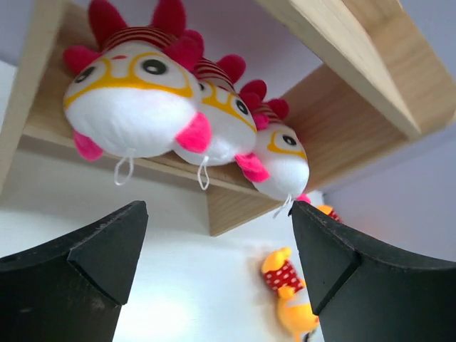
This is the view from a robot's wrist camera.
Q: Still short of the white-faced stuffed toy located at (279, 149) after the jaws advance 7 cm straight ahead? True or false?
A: True
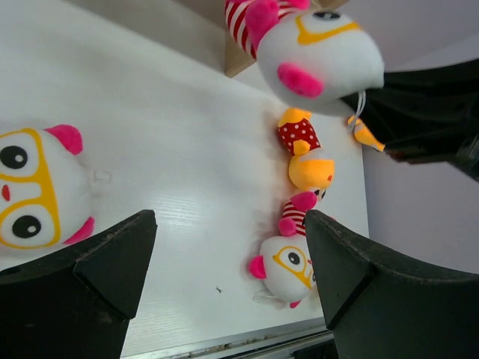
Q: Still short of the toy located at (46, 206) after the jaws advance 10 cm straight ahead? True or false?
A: False
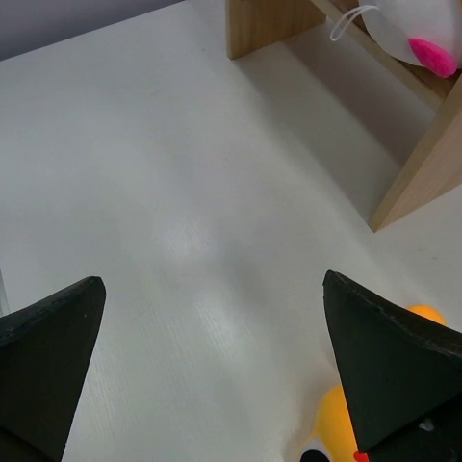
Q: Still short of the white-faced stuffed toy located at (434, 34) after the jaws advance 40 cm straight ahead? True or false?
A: False
